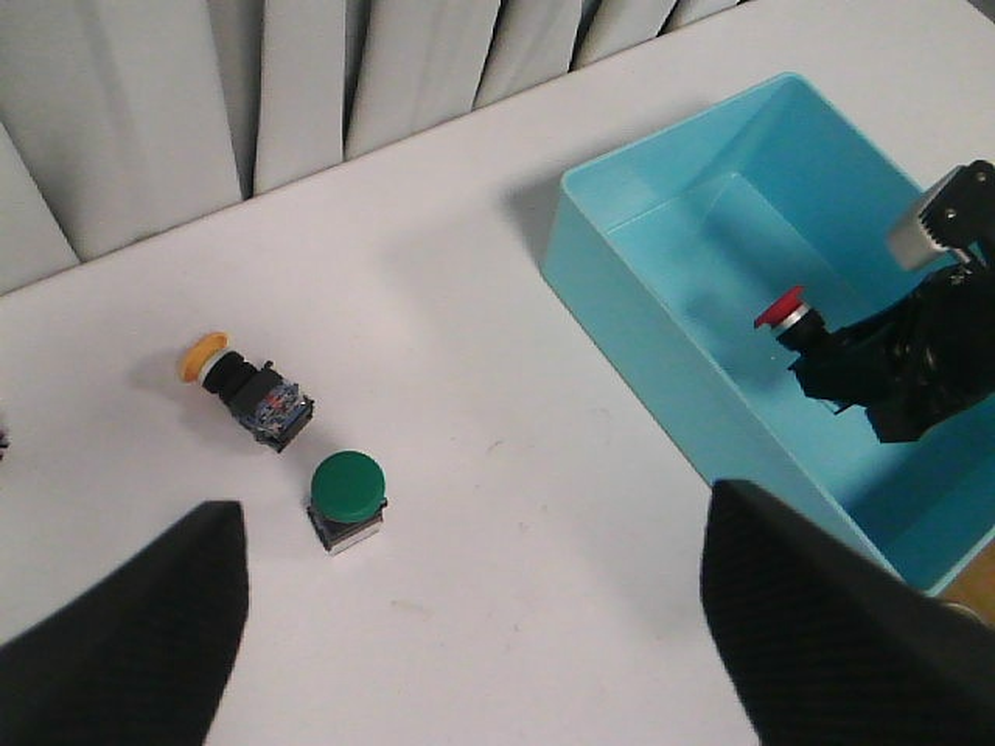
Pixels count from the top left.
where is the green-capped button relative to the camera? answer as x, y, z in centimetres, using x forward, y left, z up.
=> [40.1, 7.9, -7.6]
